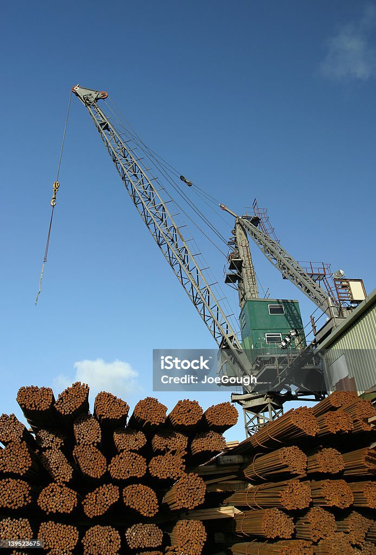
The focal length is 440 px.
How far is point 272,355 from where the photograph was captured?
25.4 m

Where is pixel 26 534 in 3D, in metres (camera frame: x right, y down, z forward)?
(-2.24, 3.56, 6.09)

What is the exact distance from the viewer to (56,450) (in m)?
6.85

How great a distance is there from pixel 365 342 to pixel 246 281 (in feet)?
52.5

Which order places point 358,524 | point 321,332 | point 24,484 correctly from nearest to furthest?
point 24,484 < point 358,524 < point 321,332

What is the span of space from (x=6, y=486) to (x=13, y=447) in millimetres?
520

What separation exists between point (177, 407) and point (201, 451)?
0.87 metres

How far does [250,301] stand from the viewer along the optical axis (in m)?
27.8

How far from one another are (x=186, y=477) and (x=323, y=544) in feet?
8.21

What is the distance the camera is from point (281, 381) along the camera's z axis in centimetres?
2522

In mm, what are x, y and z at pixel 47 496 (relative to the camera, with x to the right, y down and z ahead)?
(-2044, 3178, 6395)

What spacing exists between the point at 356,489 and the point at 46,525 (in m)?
5.17

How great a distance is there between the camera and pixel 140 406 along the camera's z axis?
7320mm

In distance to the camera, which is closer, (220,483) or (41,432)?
(41,432)

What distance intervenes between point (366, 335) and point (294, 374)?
1065cm

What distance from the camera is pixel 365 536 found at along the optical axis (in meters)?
7.61

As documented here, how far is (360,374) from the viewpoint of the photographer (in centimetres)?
1505

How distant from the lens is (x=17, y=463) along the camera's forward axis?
248 inches

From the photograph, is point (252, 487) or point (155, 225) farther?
point (155, 225)

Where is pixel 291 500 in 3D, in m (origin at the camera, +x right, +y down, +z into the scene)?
(1.69, 3.64, 7.18)

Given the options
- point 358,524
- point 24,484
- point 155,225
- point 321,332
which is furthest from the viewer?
point 155,225

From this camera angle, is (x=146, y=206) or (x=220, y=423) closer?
(x=220, y=423)

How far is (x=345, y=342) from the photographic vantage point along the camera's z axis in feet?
53.8
